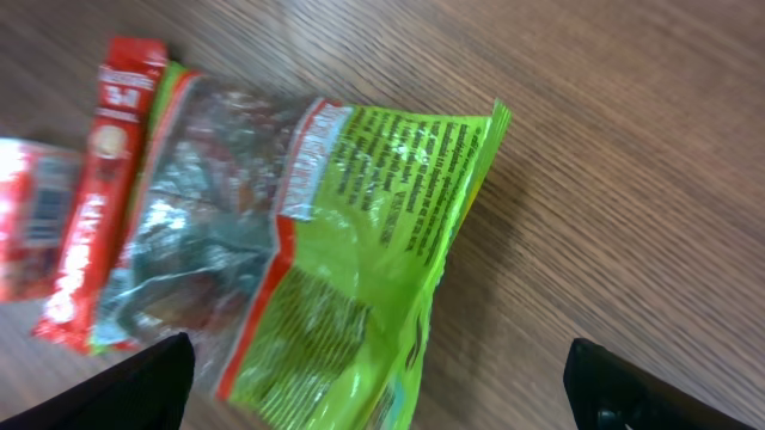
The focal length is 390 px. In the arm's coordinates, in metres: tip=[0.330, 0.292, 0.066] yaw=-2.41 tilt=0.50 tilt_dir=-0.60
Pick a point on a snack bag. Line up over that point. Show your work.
Snack bag: at (357, 227)
Going straight down, the gripper lands at: (391, 326)
Gap right in the image ~ -0.011 m
Gap up in the image ~ 0.033 m
Image right, in the arm's axes = (cos(yaw), sin(yaw)) = (cos(-2.41), sin(-2.41)) = (-0.744, -0.668)
Image up, in the arm's axes = (-sin(yaw), cos(yaw)) = (0.668, -0.744)
Move = gap right * image right + gap up * image up = -0.011 * (-0.744, -0.668) + 0.033 * (0.668, -0.744) = (0.030, -0.017) m
New position = tip + move = (0.330, 0.292) + (0.030, -0.017) = (0.360, 0.275) m
Length of the move = sqrt(0.030**2 + (-0.017)**2) = 0.034 m
Lined up before the move (within 0.02 m)? 0.034 >= 0.02, so no
